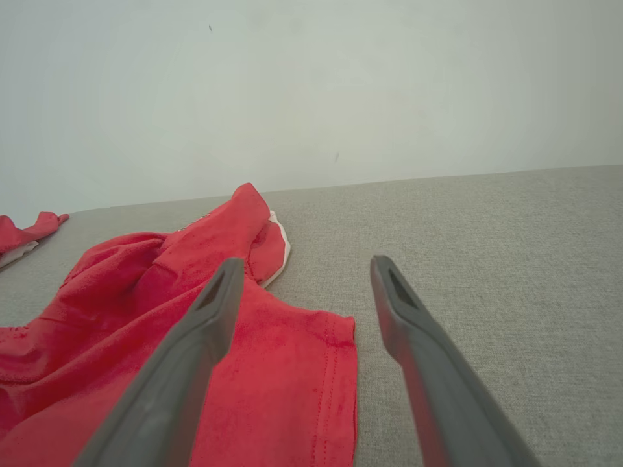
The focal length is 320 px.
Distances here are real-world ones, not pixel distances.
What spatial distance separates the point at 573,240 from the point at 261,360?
0.887 feet

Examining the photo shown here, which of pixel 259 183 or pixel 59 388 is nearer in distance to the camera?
pixel 59 388

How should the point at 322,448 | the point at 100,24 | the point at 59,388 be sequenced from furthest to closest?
1. the point at 100,24
2. the point at 59,388
3. the point at 322,448

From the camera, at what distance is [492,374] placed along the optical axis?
171 millimetres

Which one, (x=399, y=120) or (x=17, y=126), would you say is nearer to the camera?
(x=399, y=120)

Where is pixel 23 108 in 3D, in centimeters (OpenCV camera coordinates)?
(-65.8, -28.6, 73.5)

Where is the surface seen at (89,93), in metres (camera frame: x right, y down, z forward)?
(-0.462, -0.292, 0.684)

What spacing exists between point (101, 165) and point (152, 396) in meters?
0.858

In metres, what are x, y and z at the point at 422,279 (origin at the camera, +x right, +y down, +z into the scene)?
(0.089, 0.036, 0.246)

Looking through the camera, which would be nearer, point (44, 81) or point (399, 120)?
point (399, 120)

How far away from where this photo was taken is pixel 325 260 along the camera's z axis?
291mm

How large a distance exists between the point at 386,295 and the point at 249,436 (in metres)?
0.124

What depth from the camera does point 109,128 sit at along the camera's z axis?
711mm

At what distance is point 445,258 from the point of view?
26.3cm

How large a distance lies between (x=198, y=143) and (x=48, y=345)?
560 millimetres

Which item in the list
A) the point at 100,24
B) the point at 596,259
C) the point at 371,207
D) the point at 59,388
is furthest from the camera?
the point at 100,24

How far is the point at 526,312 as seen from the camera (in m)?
0.202

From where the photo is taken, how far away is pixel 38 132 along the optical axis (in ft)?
2.484

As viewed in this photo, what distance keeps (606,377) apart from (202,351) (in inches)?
8.33

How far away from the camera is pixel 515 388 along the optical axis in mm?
163

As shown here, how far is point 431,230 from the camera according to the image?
0.305m

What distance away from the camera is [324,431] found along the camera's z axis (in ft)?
0.505

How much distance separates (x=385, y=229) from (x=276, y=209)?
0.157m
